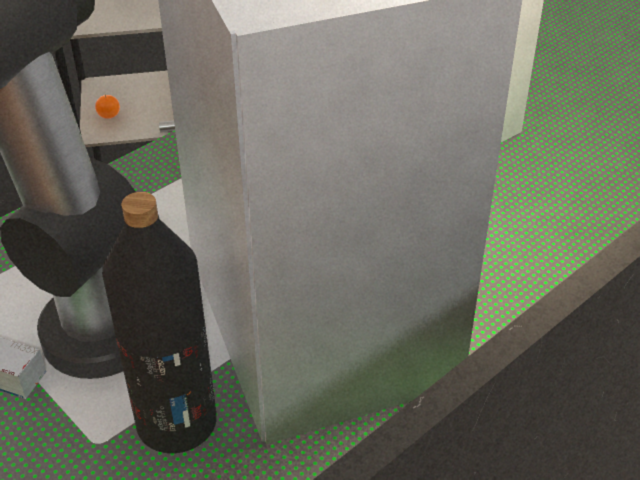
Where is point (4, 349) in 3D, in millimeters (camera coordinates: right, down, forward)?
(-353, 122, 1075)

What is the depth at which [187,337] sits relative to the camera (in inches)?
36.05

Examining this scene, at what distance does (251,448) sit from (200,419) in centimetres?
6.6

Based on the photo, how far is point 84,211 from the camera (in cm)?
97.9

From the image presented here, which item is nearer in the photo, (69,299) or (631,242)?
(631,242)

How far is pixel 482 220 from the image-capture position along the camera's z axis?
91.4cm

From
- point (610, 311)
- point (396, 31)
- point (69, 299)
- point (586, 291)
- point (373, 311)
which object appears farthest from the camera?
point (69, 299)

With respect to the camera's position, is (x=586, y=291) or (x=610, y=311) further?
(x=610, y=311)

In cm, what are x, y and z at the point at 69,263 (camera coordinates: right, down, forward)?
(-25.1, 2.4, 96.4)

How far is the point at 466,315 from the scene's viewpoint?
3.288 feet

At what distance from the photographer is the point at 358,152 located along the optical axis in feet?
2.640

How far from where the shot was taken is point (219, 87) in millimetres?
786

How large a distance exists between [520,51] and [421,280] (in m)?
0.513

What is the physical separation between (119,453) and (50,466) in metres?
0.072

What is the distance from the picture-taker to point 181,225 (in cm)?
128.8

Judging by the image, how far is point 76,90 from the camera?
314.7 cm

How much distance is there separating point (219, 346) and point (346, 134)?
426 mm

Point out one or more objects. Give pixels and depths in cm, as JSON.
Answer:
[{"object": "bottle", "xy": [160, 329], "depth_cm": 89.0}]
